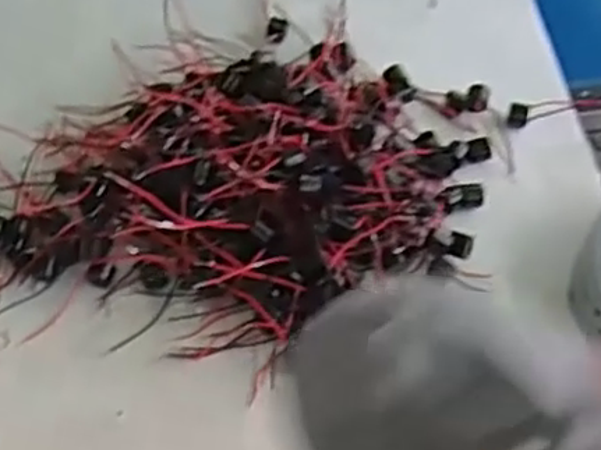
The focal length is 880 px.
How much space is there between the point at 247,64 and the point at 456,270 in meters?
0.141

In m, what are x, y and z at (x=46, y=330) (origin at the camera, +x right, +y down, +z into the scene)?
(-0.113, 0.047, 0.382)

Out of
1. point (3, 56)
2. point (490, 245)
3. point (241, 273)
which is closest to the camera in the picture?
point (241, 273)

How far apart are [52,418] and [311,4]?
26.0 centimetres

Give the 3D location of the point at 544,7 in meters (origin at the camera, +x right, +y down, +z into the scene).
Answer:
(0.132, -0.118, 0.502)

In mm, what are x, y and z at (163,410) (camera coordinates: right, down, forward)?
(-58, 79, 367)

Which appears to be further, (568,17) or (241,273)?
(568,17)

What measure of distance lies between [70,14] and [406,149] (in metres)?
0.205

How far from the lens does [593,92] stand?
46.9 centimetres

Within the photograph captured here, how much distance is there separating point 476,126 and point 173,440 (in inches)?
8.53

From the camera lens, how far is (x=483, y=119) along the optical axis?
452 millimetres

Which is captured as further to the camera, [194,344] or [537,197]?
[537,197]

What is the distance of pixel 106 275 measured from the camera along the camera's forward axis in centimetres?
39.4

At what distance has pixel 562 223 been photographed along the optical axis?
0.426 meters

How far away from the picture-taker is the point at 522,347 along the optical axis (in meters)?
0.386

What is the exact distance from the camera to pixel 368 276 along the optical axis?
393 mm

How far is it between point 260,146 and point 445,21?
15.1 centimetres

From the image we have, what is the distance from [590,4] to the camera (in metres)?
0.506

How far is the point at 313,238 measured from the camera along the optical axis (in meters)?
0.386

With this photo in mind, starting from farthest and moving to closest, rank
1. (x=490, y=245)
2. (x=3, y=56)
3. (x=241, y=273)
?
(x=3, y=56) → (x=490, y=245) → (x=241, y=273)

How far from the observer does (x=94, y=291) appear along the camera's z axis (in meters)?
0.391

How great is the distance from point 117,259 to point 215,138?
71 millimetres
